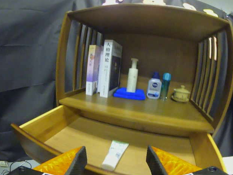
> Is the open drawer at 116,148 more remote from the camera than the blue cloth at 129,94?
No
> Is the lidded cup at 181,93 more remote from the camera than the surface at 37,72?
No
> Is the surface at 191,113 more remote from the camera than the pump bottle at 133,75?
No
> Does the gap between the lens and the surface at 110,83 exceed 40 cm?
Yes
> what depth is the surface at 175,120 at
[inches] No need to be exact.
Maybe 13 in.
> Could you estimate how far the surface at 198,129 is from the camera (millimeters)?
The surface at 198,129 sits about 270 mm away.
